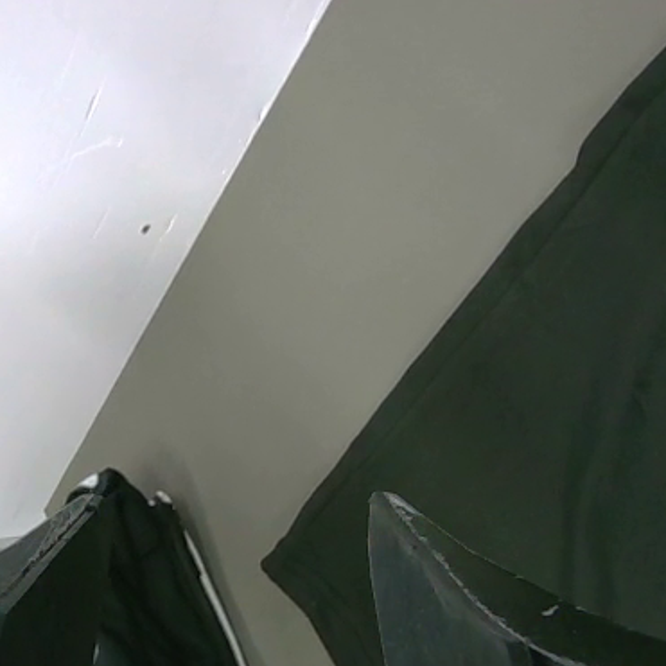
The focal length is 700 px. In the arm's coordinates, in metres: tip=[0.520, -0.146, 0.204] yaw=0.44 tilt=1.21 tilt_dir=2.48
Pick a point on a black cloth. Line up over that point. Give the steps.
Black cloth: pixel (591, 424)
Where the gripper would land: (601, 505)
Offset right in the picture ~ -0.002 m
Offset up in the picture ~ 0.029 m
Picture right, in the arm's axes = (cos(yaw), sin(yaw)) = (cos(0.44), sin(0.44)) = (0.905, 0.426)
Picture up, in the arm's axes = (-sin(yaw), cos(yaw)) = (-0.426, 0.905)
Move = offset right * picture right + offset up * picture up = -0.002 * (0.905, 0.426) + 0.029 * (-0.426, 0.905) = (-0.014, 0.025) m
Target = tip + move = (0.520, -0.146) + (-0.014, 0.025) = (0.506, -0.121) m
Distance to move = sqrt((-0.014)**2 + 0.025**2) = 0.029 m
Lined up before the move (within 0.02 m)? 0.029 >= 0.02, so no
